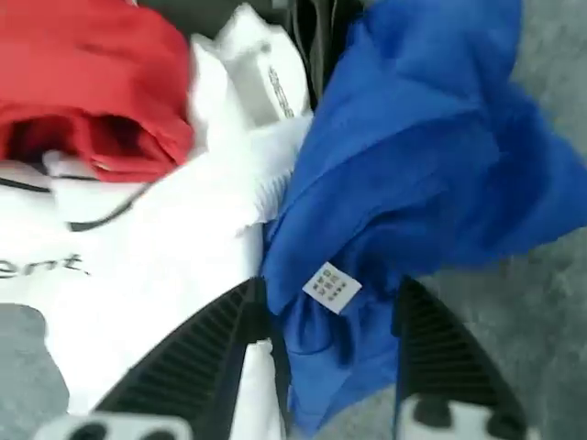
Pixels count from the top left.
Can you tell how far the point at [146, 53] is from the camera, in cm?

20

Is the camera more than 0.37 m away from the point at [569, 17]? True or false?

false

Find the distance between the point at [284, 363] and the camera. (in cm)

21

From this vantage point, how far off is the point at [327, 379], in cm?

17

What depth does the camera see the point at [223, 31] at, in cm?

23

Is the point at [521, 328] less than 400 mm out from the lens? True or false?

true

